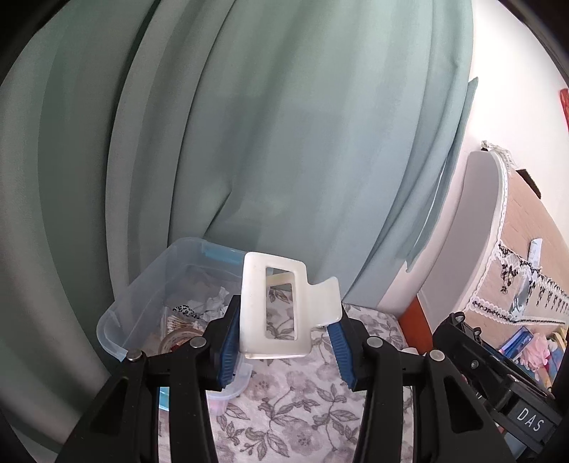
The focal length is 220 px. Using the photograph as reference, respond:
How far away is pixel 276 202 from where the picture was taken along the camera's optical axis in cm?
42.7

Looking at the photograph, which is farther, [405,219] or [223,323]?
[405,219]

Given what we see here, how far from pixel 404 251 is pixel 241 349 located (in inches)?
20.38

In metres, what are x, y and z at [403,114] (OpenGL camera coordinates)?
(0.234, 0.254, -0.322)

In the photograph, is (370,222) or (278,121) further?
(370,222)

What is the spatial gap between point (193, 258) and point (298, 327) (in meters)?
0.391

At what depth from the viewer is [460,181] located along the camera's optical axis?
411mm

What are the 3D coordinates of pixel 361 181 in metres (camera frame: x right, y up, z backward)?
(0.157, 0.127, -0.402)

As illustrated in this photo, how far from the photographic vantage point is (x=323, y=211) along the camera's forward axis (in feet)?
1.457

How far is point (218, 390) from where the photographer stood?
64mm

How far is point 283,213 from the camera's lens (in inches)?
17.45

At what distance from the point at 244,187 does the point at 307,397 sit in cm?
41.6

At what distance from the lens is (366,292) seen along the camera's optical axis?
0.566 meters

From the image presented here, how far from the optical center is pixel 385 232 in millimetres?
470

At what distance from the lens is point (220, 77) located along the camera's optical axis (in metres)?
0.297

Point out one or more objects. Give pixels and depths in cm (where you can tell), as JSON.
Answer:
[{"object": "floral cloth", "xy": [295, 402], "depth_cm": 31.6}, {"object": "clear plastic container", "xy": [149, 296]}]

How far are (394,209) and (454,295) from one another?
0.250m

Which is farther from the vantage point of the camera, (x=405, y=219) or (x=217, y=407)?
(x=405, y=219)
